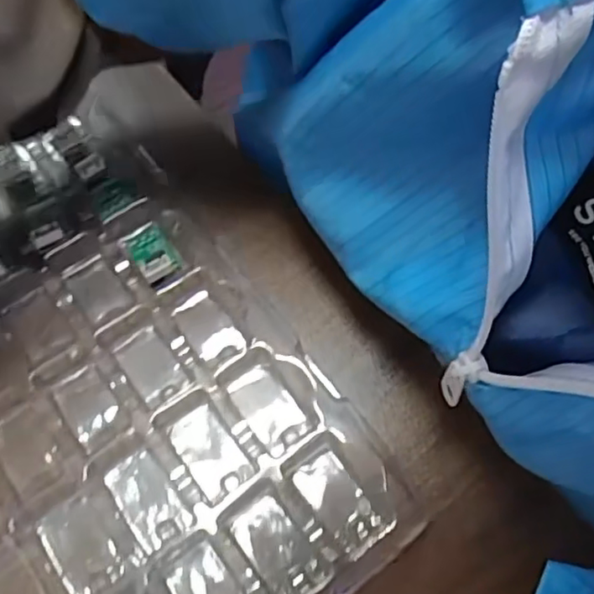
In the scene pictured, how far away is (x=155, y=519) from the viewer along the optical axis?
237 mm

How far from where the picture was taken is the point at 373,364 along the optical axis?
270mm

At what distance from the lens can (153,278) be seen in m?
0.276

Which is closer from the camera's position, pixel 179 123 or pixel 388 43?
pixel 388 43

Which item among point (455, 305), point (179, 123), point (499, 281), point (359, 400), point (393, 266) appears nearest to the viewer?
point (499, 281)

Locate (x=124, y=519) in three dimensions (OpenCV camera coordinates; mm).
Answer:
(-67, 87, 238)

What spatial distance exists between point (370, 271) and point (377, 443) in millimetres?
72

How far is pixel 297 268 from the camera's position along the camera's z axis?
28.8 centimetres

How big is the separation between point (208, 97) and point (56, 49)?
113 mm

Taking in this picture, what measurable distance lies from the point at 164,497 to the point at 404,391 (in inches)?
4.30

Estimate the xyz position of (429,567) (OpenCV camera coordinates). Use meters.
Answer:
(0.051, 0.105, 0.237)

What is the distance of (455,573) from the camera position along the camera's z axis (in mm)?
235

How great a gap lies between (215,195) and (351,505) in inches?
6.30

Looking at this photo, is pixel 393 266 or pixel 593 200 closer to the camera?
pixel 593 200

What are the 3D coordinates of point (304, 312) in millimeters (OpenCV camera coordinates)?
(4, 7, 280)

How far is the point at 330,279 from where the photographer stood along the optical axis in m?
0.287

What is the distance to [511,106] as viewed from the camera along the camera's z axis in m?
0.144

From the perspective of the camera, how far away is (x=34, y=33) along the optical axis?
0.702 feet

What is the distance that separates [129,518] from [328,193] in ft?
0.488

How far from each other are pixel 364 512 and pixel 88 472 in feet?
0.362

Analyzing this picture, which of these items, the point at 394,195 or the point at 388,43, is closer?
the point at 388,43

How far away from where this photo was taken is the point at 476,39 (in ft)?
0.544

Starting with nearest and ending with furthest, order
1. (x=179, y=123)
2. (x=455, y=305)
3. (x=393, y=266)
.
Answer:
(x=455, y=305) < (x=393, y=266) < (x=179, y=123)
